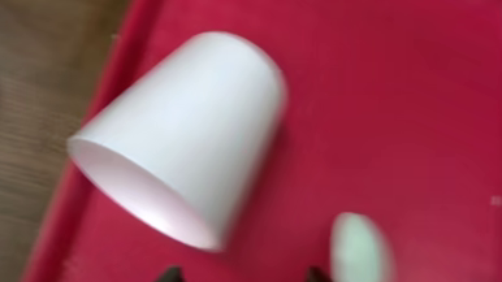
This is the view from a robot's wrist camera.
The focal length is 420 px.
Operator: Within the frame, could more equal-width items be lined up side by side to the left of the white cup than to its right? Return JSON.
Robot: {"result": "no"}
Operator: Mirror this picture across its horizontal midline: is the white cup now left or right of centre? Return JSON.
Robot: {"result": "left"}
